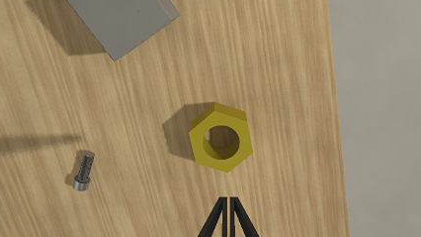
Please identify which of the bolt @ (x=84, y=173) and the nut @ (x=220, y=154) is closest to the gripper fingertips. nut
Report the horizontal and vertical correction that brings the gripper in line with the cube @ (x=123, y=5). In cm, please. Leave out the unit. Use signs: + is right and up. -4.6, 6.8
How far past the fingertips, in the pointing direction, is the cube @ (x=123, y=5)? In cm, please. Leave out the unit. 4.8
